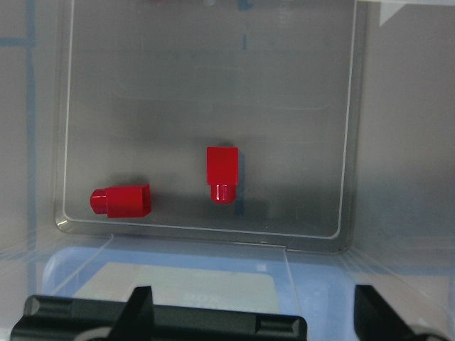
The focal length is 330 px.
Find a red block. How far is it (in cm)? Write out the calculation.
Location: (119, 202)
Edge pixels: (90, 204), (150, 200)
Size in pixels = √((150 - 90)² + (204 - 200)²) = 60 px
Real size ≈ 5.7 cm
Depth = focal length · real size / size in pixels = 330 · 5.7 / 60 = 31.4 cm
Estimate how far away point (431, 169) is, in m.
0.328
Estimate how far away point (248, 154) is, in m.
0.331
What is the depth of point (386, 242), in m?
0.333
